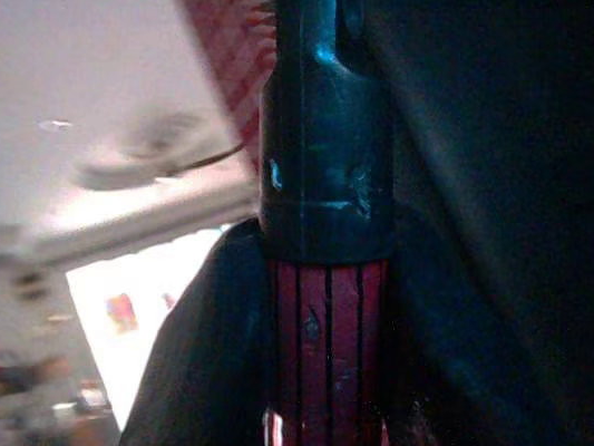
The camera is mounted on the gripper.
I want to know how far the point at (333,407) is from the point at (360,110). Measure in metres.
Between the point at (333,407) and the point at (360,110), the distance is 0.046 metres.
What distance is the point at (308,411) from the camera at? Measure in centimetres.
The depth of the point at (308,411) is 7.4 centimetres.
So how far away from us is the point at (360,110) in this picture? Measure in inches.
Seen from the camera, the point at (360,110) lies at a depth of 2.6 inches.
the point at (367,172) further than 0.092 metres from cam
No.
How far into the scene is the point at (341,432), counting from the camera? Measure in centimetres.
From where the picture was taken, the point at (341,432) is about 7.5 centimetres away.
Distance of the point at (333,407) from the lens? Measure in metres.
In this image, the depth of the point at (333,407) is roughly 0.073 metres.
